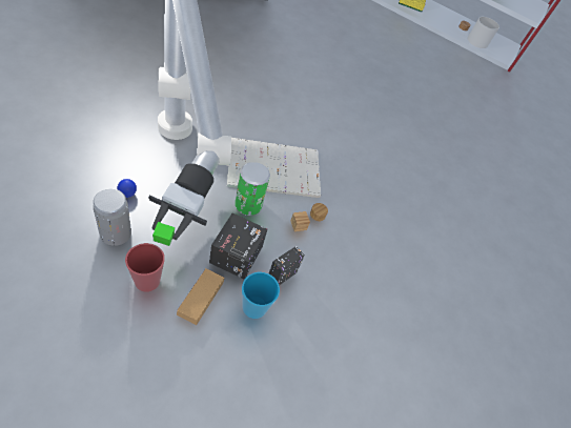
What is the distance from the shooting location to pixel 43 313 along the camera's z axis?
2.740 feet

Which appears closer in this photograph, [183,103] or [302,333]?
[302,333]

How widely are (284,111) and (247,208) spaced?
40.5 cm

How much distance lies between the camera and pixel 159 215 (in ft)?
2.92

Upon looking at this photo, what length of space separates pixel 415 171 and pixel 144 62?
848 mm

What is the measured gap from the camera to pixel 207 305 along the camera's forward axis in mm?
889

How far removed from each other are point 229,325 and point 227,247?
15.6 cm

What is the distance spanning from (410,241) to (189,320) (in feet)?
1.89

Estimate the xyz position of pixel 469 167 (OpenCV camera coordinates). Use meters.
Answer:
(0.561, -0.141, 1.329)

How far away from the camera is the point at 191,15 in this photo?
0.93m

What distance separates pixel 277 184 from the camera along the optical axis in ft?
3.68

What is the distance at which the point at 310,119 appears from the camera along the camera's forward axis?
1.31 metres

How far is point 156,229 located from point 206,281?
0.476ft

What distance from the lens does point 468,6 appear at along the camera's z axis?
1996 millimetres

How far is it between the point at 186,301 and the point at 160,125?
484 millimetres

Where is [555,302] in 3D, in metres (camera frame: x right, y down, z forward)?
(0.682, 0.223, 1.088)

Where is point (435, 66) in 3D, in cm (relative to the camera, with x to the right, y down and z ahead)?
(56.0, -54.8, 163.2)

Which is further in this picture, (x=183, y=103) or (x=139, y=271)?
(x=183, y=103)

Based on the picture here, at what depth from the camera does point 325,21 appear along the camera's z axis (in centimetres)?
165.6

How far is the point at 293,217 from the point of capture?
104.8cm
